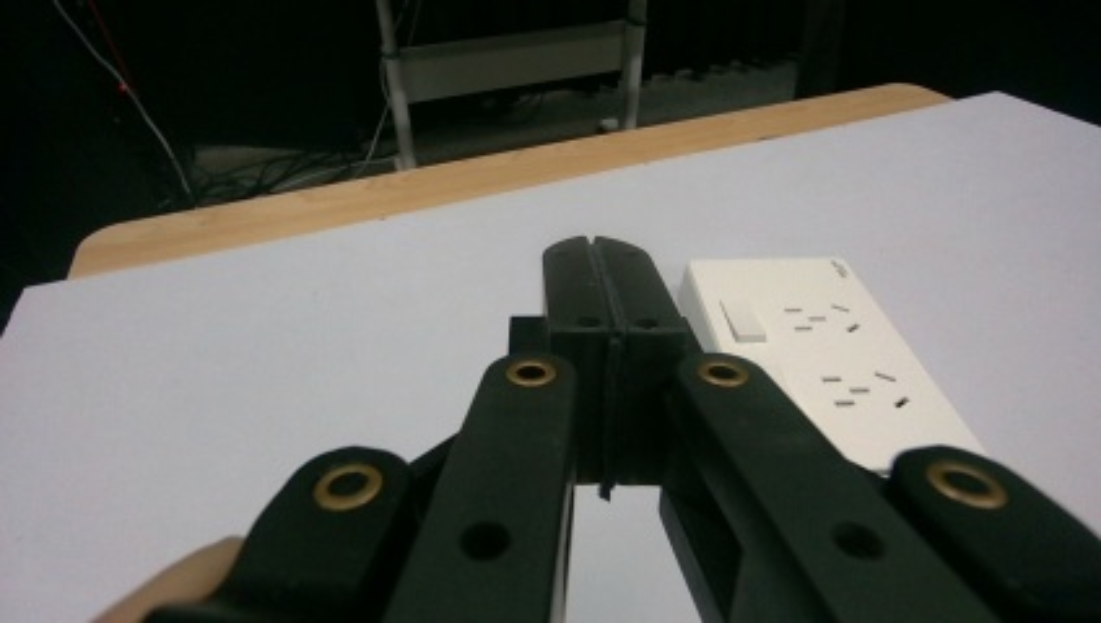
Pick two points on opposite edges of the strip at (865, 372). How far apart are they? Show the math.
Real size ≈ 13.7 cm
Edges: (715, 259), (959, 444)
Size in the image = √((959 − 715)² + (444 − 259)²) = 306 px
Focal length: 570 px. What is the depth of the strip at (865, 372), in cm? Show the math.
Distance from the camera = focal length × real size / size in the image = 570 × 13.7 / 306 = 25.5 cm
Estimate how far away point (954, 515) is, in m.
0.055
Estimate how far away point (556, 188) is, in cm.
41.9
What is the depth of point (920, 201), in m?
0.403
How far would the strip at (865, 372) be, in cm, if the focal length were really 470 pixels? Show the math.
Distance from the camera = focal length × real size / size in the image = 470 × 13.7 / 306 = 21.0 cm
